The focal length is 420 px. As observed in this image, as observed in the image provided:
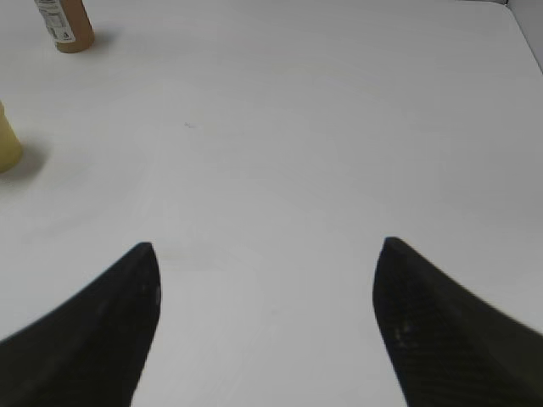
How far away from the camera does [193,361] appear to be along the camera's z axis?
30.5 cm

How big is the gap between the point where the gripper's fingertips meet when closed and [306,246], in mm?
242

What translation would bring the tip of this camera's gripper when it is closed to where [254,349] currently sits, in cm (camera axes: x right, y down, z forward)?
(-1.2, 9.4, 18.8)

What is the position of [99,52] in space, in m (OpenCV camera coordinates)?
(-0.222, -0.174, 0.537)

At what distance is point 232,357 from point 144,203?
0.165 metres

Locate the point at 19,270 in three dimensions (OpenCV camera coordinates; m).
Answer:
(-0.212, 0.069, 0.351)

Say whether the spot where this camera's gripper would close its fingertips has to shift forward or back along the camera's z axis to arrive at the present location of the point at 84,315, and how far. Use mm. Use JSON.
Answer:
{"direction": "back", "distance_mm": 42}

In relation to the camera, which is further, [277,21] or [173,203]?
[277,21]

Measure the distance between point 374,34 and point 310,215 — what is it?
0.302 metres

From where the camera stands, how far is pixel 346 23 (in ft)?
1.863

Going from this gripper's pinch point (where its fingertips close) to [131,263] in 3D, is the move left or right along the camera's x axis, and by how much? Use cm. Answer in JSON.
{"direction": "left", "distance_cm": 3.3}

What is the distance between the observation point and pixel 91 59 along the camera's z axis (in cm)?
52.7

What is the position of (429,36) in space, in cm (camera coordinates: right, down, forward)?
(20.4, -19.9, 54.7)

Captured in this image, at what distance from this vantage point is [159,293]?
0.392ft

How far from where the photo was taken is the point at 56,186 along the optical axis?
1.327ft

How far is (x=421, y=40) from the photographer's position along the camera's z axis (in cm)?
54.1

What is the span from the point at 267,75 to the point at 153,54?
0.152m

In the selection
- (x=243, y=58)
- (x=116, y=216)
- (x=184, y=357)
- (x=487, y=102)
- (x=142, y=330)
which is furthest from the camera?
(x=243, y=58)

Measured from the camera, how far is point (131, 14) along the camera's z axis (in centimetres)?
58.8

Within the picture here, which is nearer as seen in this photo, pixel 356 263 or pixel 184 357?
pixel 184 357

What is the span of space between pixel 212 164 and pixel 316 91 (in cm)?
15.7

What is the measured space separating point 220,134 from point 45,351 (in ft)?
1.267

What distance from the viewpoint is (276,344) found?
0.311 meters

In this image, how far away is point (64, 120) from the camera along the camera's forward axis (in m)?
0.461

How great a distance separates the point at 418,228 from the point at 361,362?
13.0cm

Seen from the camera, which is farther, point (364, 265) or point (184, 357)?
point (364, 265)

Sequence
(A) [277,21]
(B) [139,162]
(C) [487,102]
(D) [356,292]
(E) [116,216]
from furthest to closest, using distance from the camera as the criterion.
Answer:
(A) [277,21]
(C) [487,102]
(B) [139,162]
(E) [116,216]
(D) [356,292]
